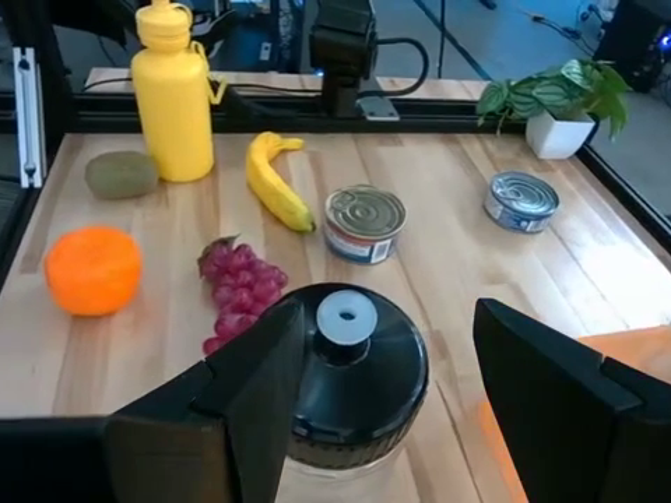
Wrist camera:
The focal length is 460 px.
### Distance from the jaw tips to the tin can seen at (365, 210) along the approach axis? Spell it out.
thirty-six centimetres

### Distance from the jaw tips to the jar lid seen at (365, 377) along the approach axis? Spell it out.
three centimetres

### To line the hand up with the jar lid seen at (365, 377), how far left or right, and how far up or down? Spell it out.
left one centimetre, down four centimetres

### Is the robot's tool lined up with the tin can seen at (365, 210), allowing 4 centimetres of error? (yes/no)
no

